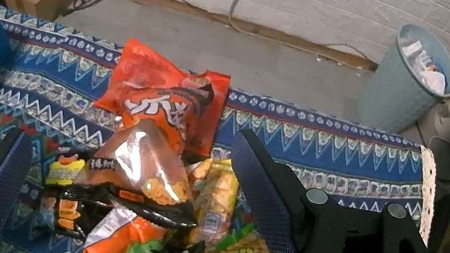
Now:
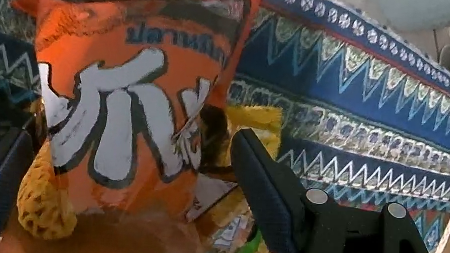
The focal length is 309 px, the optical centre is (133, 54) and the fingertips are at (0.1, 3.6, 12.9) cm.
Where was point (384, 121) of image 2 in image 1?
[324, 166]
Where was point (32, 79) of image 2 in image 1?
[101, 144]
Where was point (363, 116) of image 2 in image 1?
[305, 164]
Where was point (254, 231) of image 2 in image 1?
[234, 227]
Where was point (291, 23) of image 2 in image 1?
[245, 113]
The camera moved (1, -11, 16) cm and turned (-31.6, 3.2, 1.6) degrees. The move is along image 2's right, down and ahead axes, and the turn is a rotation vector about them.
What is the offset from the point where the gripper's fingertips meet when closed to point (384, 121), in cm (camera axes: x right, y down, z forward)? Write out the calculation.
In image 1: (324, 166)
Lens distortion: too large to triangulate
Depth by eye ≈ 19.1 cm
Right of the camera ≈ 21.1 cm
Down from the camera ≈ 5.6 cm
From the fingertips = (right, down, depth) − fingertips = (21.1, 5.6, 19.1) − (0.1, 3.6, 12.9) = (21.0, 2.0, 6.2) cm
Between the fingers? no
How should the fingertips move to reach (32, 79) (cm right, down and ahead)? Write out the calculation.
In image 1: (101, 144)
Lens distortion: small
Without the rotation = (101, 144) rotated by (31.6, -3.2, -1.6) degrees = (83, -30)
Parallax in y = -30 − 79 = -109 px
Pixels from centre = -30 − 54 = -84 px
Depth = (focal length × move down − pixels from centre × move ahead) ÷ parallax = (309 × (-11) − (-84) × 16) ÷ (-109) = (-3399 − (-1344)) ÷ (-109) = -2055 ÷ (-109) = 18.9 cm
Right of the camera ≈ -6.4 cm
Down from the camera ≈ 1.5 cm
From the fingertips = (right, down, depth) − fingertips = (-6.4, 1.5, 18.9) − (0.1, 3.6, 12.9) = (-6.5, -2.1, 6.0) cm
Between the fingers? no
